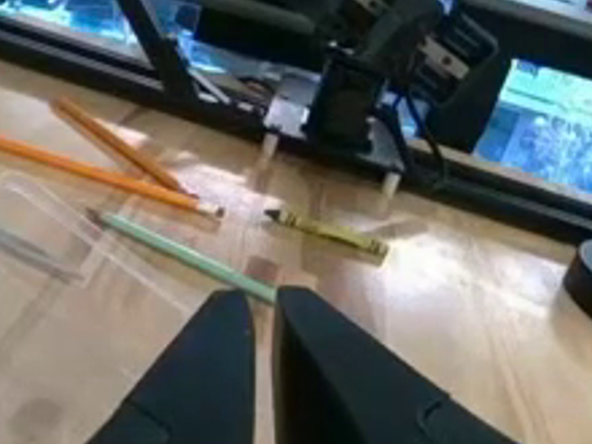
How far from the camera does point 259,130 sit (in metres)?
0.757

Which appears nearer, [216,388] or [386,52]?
[216,388]

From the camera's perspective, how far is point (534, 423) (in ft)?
1.595

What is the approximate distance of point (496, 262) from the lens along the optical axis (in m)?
0.675

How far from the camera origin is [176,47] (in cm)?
74.9

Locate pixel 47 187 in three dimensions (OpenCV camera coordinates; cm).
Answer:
(-15.9, -2.2, 54.2)

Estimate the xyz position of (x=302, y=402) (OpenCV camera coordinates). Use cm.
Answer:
(0.0, 1.7, 8.4)

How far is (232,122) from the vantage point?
2.450ft

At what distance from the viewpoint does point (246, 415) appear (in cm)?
7.4

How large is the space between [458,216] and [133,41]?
0.366 metres

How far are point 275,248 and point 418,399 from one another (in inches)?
19.63

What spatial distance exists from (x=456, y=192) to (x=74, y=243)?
0.392 meters

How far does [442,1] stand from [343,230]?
0.558ft

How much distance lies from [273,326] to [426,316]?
47.4 cm

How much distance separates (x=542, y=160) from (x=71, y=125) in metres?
2.716

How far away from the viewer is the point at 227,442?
67 millimetres

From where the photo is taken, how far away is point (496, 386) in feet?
1.665

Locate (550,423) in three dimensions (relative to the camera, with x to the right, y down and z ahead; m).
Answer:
(0.132, 0.106, 0.492)

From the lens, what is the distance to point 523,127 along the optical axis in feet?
10.318
